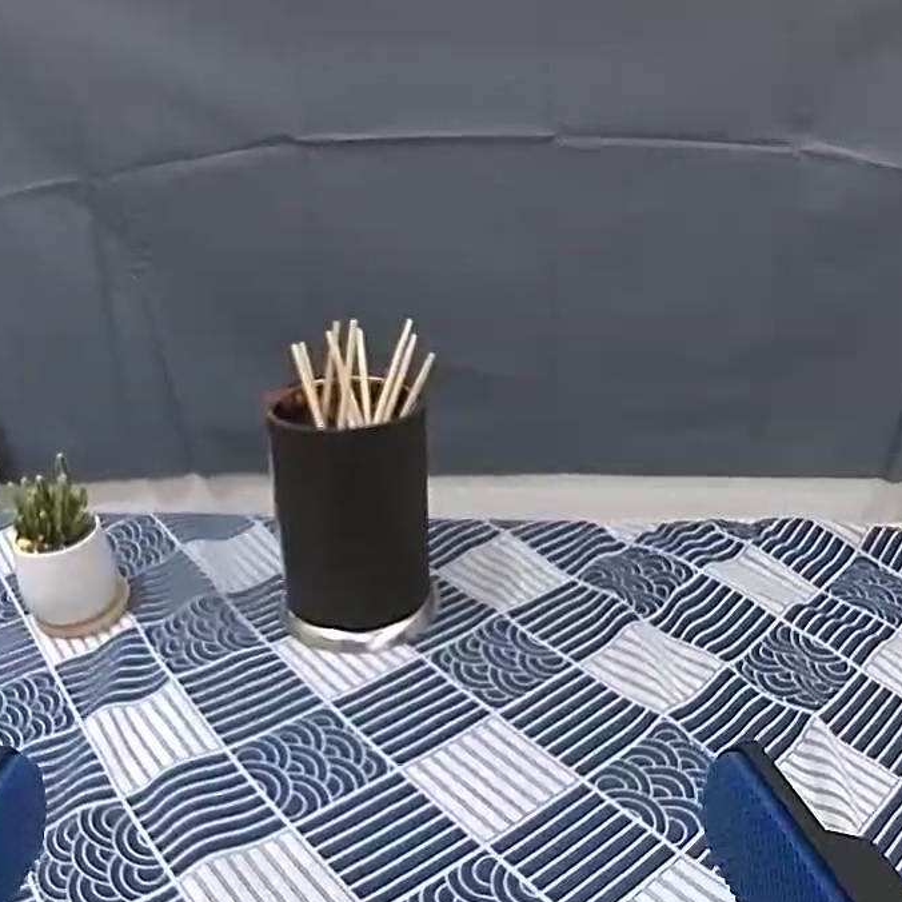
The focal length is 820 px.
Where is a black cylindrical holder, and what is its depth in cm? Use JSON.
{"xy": [347, 487], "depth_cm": 51.3}
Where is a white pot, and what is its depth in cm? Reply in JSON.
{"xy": [72, 583], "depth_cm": 57.6}
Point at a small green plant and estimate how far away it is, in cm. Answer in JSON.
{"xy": [50, 506], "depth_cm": 57.2}
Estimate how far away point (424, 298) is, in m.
0.679
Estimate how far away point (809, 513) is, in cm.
72.5
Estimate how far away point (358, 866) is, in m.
0.409
